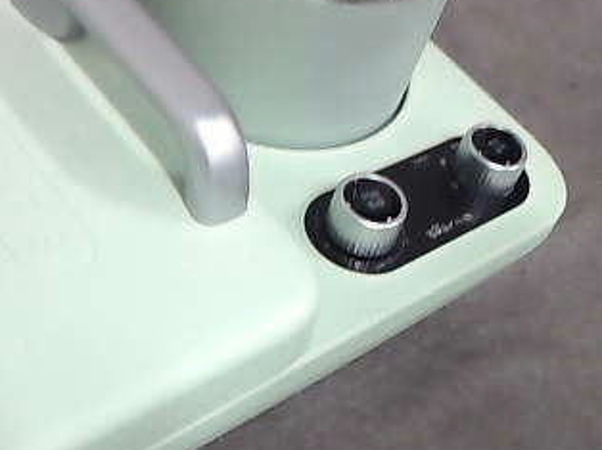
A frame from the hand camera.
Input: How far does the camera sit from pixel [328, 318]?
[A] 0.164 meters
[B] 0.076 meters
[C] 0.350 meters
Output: C
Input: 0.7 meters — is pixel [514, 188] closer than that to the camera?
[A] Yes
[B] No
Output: A
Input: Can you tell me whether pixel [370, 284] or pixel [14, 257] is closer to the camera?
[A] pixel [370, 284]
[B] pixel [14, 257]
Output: B
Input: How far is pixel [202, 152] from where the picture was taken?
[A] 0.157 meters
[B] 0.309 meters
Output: B
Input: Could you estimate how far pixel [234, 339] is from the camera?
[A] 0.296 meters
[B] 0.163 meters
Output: A
